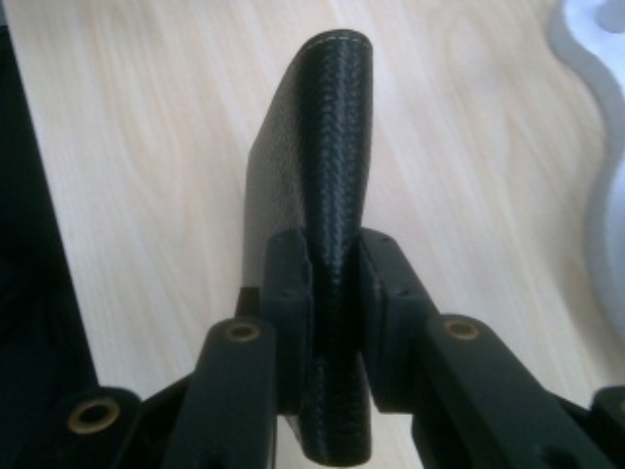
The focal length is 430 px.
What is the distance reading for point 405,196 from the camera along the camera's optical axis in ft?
0.775

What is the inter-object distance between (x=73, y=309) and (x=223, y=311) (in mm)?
135

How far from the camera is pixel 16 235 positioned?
0.313m

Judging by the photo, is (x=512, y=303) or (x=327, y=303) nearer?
(x=327, y=303)

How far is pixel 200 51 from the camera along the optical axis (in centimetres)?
25.0

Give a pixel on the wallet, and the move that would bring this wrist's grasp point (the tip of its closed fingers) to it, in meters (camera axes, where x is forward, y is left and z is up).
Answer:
[325, 147], offset (-0.026, 0.000, 0.024)

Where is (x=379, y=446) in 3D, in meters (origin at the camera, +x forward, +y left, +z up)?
(0.213, -0.033, -0.106)

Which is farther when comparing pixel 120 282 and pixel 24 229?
pixel 24 229

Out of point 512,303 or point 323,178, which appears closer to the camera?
point 323,178

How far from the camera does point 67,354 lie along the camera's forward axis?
0.870 ft

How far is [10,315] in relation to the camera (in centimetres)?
26.9

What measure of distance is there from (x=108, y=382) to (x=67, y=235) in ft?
0.274

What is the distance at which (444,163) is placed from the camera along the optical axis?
24.0 centimetres

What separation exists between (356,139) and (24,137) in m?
0.334

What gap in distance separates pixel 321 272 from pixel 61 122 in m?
0.226

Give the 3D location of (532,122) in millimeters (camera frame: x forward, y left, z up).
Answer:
(245, -123, 63)

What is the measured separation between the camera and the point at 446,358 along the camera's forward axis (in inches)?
2.49

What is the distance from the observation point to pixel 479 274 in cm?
23.0
